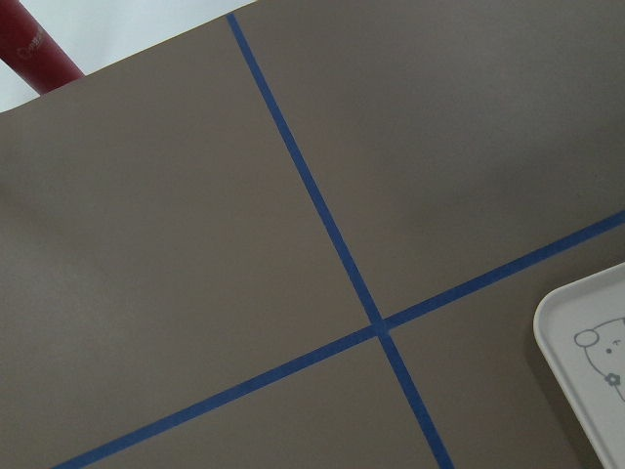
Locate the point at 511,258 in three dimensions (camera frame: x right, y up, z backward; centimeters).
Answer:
(16.6, -1.8, -38.0)

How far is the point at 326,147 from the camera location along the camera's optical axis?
444 millimetres

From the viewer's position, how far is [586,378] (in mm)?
337

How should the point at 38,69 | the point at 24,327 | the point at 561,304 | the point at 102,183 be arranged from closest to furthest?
the point at 561,304 < the point at 24,327 < the point at 102,183 < the point at 38,69

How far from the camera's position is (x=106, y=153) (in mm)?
478

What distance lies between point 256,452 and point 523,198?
0.31 metres

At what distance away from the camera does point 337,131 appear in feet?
1.47

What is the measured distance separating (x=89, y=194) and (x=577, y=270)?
1.503 feet

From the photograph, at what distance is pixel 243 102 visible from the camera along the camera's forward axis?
1.564ft

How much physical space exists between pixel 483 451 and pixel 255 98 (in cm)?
38.4

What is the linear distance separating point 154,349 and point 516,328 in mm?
301

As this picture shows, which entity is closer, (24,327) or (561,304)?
(561,304)

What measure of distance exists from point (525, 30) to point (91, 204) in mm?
474

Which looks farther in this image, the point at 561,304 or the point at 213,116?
the point at 213,116

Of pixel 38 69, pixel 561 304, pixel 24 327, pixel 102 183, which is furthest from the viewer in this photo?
pixel 38 69

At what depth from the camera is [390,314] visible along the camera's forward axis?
378 millimetres

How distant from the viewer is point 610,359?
1.113 feet

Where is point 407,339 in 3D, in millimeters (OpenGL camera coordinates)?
(77, -83, -368)

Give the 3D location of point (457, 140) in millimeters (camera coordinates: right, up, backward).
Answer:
(136, 91, -426)

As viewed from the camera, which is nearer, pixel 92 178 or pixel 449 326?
pixel 449 326

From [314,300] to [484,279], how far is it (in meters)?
0.14

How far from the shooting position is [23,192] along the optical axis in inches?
18.69

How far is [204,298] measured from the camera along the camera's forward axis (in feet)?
1.33
